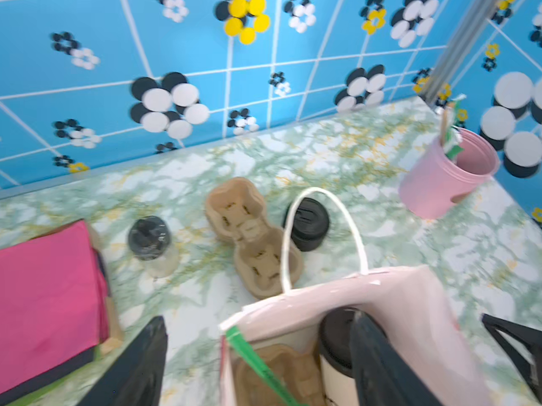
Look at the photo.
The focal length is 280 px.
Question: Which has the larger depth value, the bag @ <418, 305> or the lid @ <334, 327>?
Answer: The lid

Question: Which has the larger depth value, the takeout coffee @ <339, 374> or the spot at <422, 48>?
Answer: The spot at <422, 48>

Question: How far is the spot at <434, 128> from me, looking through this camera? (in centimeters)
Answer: 76 cm

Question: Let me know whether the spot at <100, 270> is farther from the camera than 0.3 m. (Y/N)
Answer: Y

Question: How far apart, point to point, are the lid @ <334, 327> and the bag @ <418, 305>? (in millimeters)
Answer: 110 mm

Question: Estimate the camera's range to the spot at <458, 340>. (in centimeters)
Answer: 28 cm

